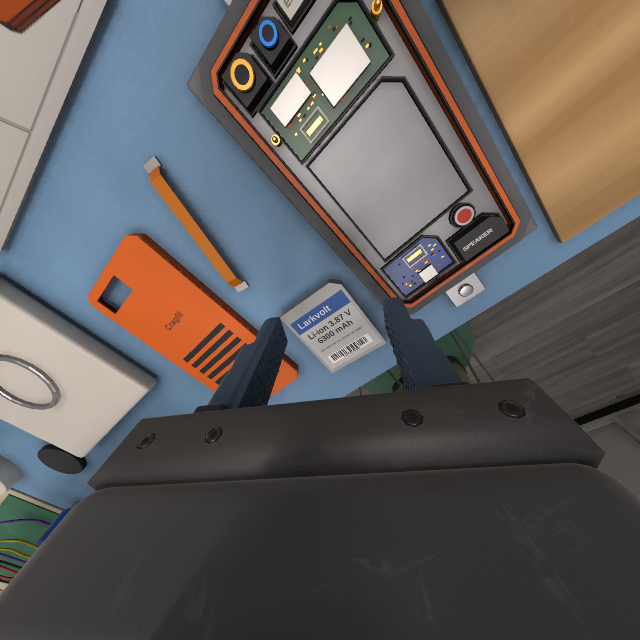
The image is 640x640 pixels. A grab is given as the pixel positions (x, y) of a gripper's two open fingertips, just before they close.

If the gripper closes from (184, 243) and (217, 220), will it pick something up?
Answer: Yes

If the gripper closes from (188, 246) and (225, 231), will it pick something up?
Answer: Yes

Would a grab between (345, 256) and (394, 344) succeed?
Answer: No

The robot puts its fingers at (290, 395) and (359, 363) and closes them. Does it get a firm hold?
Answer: No

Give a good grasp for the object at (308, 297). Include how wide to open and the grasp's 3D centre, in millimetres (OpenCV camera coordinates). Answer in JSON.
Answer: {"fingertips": [[301, 288], [362, 361]], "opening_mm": 86, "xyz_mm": [12, 6, 202]}

